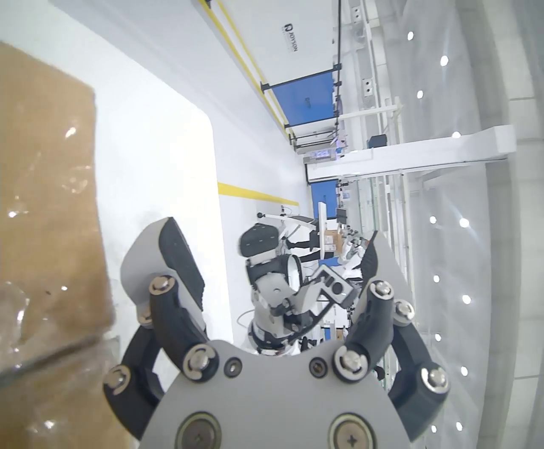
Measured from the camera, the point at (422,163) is 4.365 m away.
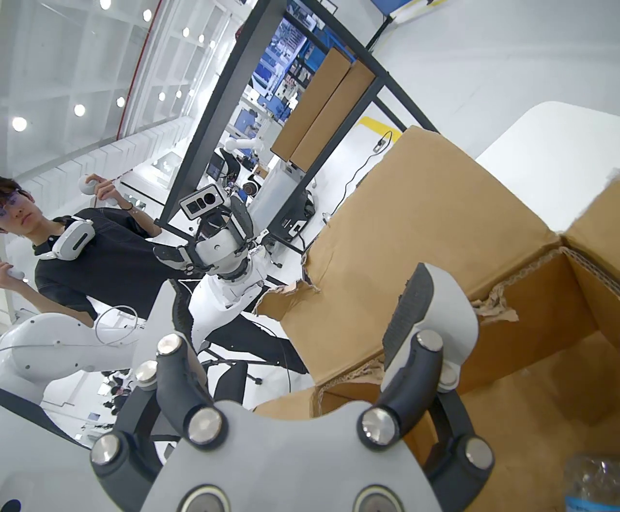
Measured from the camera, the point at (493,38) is 1.350 m away.
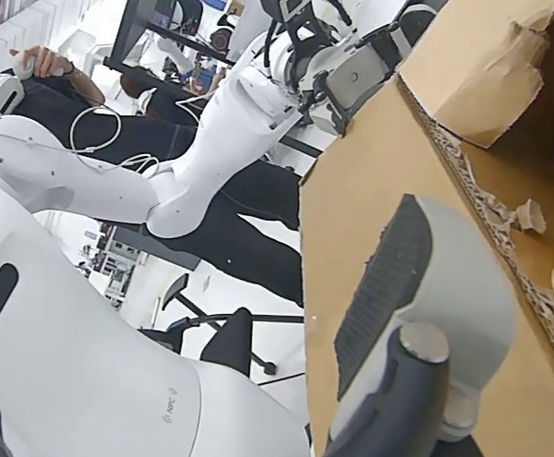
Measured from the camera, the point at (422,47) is 0.320 m away.
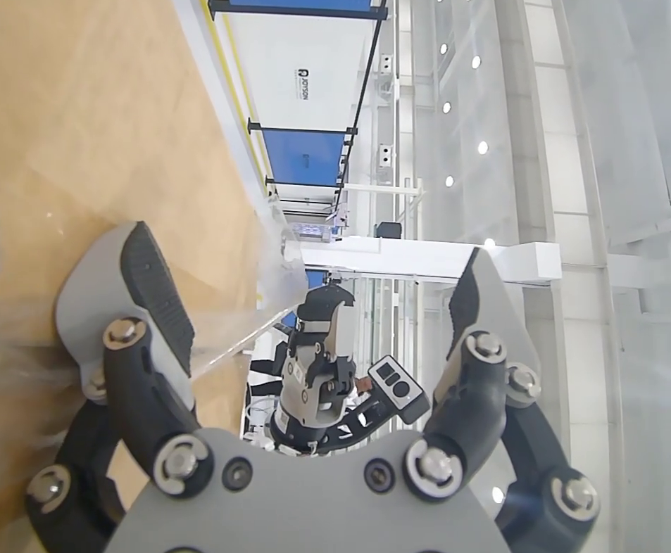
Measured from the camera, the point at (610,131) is 4.193 m away.
